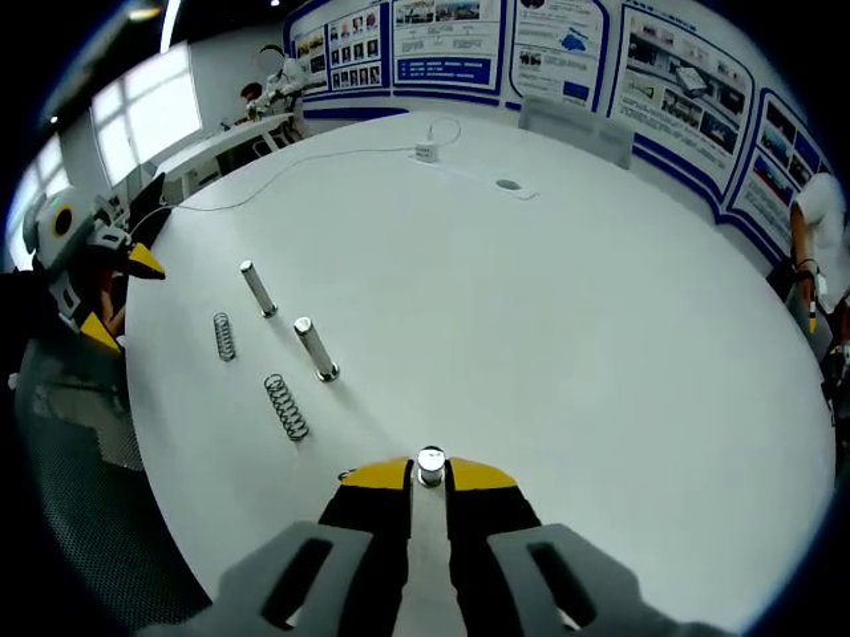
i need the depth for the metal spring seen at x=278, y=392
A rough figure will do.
Its depth is about 18 cm.
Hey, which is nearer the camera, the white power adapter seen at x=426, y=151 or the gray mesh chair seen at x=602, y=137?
the white power adapter
